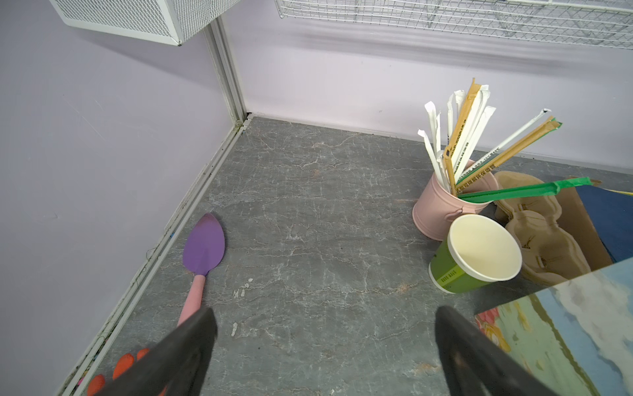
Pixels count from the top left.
Query: Suppose the robot picks up the green paper cup at [475, 253], then the purple spatula at [204, 247]. Which way does its hand move between the picks, right or left?
Result: left
Query: Which side of the purple spatula at [204, 247], right or left as the camera sees it, would you poke so that it slides closer to the green paper cup at [475, 253]?
Result: left
